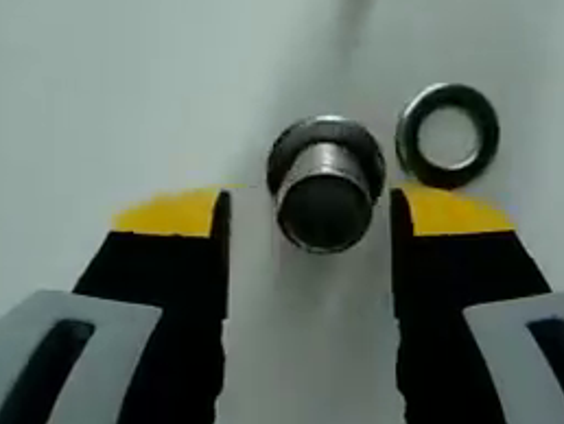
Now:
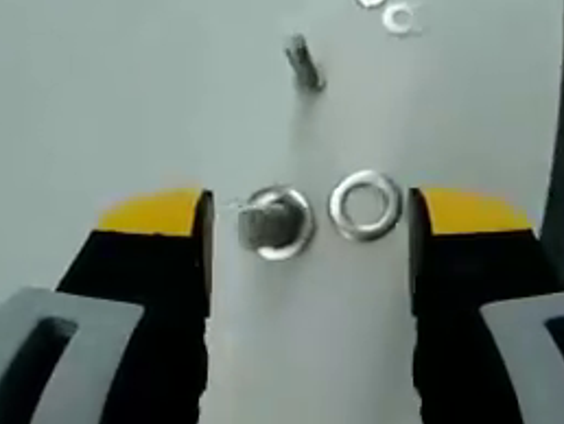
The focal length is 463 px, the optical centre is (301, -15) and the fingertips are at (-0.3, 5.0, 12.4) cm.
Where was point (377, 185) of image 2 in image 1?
[461, 105]
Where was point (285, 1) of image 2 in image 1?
out of view
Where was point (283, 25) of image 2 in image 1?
out of view
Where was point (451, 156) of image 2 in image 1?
[558, 57]
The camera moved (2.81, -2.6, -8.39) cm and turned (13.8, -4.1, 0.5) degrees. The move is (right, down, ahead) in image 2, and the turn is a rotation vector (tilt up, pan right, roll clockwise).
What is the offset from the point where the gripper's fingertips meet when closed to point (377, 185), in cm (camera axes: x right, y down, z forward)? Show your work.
Match in image 1: (461, 105)
Lens distortion: significant, but it mostly cancels in the depth
With the camera's turn undone = (461, 105) rotated by (-13.8, 4.1, -0.5) degrees = (520, 239)
Disparity in x = 520 − 377 = 143 px
Pixels from centre = 520 − 301 = 219 px
Depth = (focal length × move right − pixels from centre × move ahead) ÷ disparity = (463 × 2.81 − 219 × (-8.39)) ÷ 143 = (1301.03 − (-1837.41)) ÷ 143 = 3138.44 ÷ 143 = 21.9 cm
Right of the camera ≈ 3.9 cm
Down from the camera ≈ 10.3 cm
From the fingertips = (right, down, depth) − fingertips = (3.9, 10.3, 21.9) − (-0.3, 5.0, 12.4) = (4.2, 5.3, 9.5) cm
Would the fingertips close on that exact spot? no
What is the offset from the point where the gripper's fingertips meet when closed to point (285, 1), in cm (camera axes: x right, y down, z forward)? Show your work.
Match in image 1: out of view, so can't triangulate
Depth by eye ≈ 27.2 cm
Right of the camera = (x − centre x) × depth ÷ focal length = (285 − 301) × 27.2 ÷ 463 = -0.9 cm
Down from the camera = (y − centre y) × depth ÷ focal length = (1 − (-15)) × 27.2 ÷ 463 = 0.9 cm
From the fingertips = (right, down, depth) − fingertips = (-0.9, 0.9, 27.2) − (-0.3, 5.0, 12.4) = (-0.6, -4.1, 14.8) cm
Would the fingertips close on that exact spot? no
